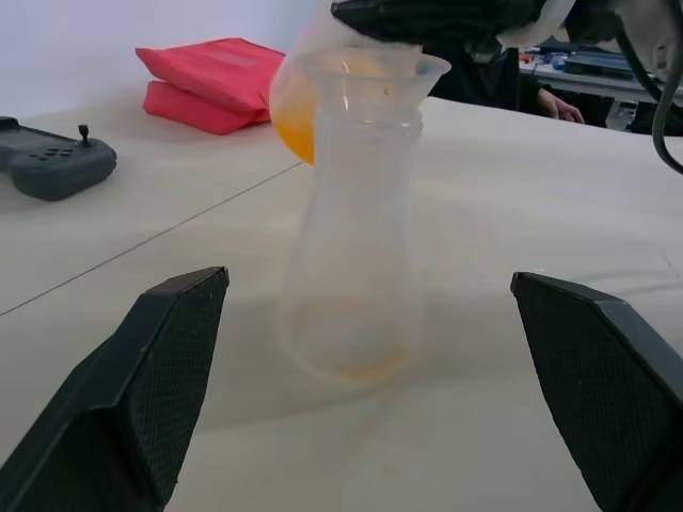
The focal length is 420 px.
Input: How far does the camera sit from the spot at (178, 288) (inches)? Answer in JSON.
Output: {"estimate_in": 3.0}
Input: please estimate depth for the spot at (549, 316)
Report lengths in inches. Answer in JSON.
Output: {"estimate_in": 3.4}
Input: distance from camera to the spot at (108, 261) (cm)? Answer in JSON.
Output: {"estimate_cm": 30.2}
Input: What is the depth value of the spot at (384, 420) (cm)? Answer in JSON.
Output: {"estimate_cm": 20.2}
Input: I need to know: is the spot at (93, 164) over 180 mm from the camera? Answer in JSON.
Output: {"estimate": true}
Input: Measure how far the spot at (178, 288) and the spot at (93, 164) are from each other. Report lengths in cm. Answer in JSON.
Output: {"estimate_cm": 38.8}
